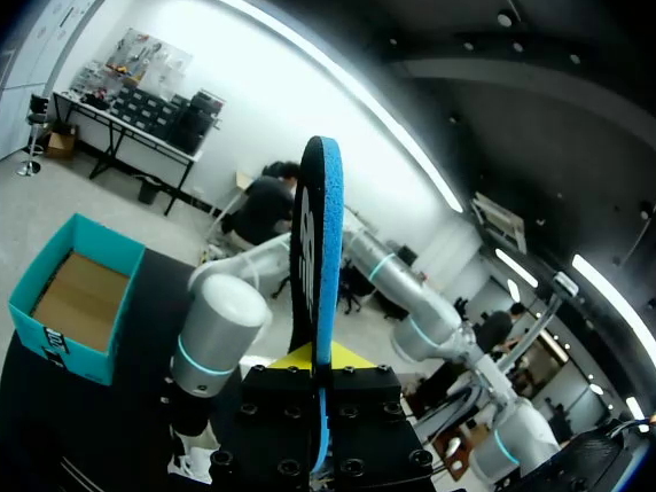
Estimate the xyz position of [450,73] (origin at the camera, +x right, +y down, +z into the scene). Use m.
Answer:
(1.188, -1.675, 1.686)

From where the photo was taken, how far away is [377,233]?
4.28 metres

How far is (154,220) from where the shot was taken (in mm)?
2136

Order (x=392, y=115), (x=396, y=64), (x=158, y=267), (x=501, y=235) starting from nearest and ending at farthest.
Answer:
(x=158, y=267)
(x=396, y=64)
(x=392, y=115)
(x=501, y=235)

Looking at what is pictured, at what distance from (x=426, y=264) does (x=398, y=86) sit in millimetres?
3614

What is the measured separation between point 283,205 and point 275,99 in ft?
5.14

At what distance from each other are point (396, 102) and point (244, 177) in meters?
2.23

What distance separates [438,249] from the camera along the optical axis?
4865mm

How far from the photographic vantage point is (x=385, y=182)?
12.431 ft

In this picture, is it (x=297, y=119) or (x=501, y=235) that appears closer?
(x=297, y=119)

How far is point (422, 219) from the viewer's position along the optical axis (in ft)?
14.75

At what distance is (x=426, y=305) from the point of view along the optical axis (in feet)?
1.79

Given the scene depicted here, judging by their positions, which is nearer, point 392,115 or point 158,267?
point 158,267

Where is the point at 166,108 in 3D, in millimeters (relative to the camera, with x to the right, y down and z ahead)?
(-1676, -1459, 1816)

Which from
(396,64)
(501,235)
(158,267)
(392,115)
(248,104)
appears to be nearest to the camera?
(158,267)

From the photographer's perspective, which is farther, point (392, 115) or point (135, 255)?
point (392, 115)

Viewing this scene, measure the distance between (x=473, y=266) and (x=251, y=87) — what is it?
6494 millimetres

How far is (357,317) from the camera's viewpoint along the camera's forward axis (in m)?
3.50

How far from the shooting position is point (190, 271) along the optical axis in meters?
0.88

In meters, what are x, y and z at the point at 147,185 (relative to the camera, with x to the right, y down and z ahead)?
(-1.994, -0.689, 2.077)

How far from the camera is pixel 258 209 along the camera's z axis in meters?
2.09

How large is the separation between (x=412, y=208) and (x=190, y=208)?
3.69m

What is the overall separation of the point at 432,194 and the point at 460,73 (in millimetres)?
2897
